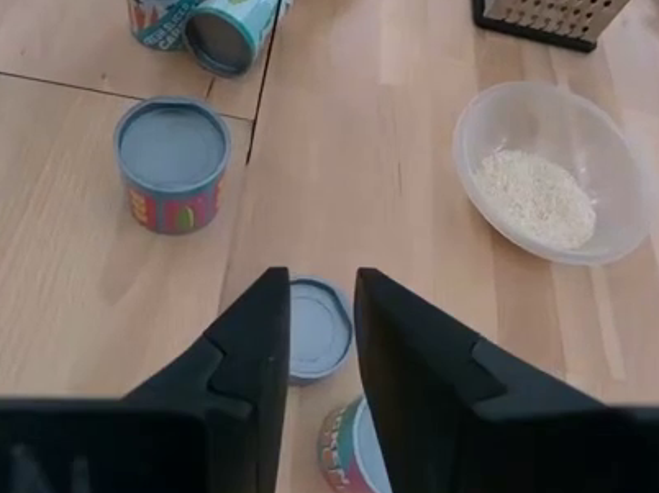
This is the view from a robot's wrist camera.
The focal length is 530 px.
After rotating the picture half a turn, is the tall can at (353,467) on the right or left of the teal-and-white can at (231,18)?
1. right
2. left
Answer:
2
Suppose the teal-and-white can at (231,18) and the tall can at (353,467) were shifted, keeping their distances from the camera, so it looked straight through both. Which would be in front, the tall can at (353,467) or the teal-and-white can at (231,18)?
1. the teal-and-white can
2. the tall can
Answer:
2
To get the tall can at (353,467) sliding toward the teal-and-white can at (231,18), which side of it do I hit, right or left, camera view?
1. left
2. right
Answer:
2
